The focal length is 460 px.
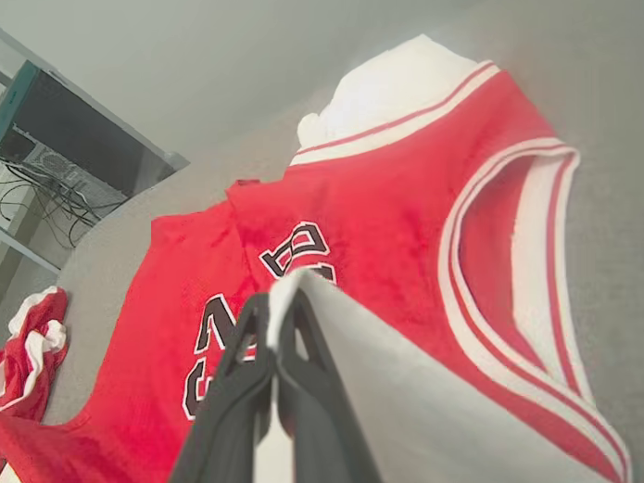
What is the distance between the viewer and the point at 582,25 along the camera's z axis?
0.937 ft

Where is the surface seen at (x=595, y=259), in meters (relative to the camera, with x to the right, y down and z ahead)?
(0.115, 0.008, 0.207)

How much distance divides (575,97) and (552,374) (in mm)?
151

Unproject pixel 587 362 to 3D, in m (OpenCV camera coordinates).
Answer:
(0.103, 0.048, 0.187)

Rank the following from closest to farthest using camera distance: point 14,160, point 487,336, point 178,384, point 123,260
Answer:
point 487,336 < point 178,384 < point 123,260 < point 14,160

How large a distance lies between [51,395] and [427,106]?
466 millimetres

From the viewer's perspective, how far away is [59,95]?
53.87 inches

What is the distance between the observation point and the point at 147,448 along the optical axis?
1.003 ft

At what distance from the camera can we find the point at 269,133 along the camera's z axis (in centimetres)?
45.4

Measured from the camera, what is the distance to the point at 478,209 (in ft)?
0.792

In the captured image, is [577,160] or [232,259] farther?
[232,259]

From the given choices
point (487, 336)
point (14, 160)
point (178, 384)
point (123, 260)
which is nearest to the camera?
point (487, 336)

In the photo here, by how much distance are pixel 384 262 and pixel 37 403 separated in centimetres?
41.3

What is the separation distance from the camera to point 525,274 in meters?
0.216

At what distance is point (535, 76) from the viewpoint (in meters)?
0.283

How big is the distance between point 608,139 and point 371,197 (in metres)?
0.121

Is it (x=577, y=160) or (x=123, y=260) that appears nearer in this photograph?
(x=577, y=160)

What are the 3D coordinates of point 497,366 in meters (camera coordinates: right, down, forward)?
(0.072, 0.053, 0.196)

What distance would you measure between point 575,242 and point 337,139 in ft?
0.587

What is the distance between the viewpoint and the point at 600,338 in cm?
19.0

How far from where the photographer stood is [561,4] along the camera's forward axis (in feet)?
1.009

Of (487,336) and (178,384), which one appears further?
(178,384)

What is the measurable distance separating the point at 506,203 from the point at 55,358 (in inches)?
18.93
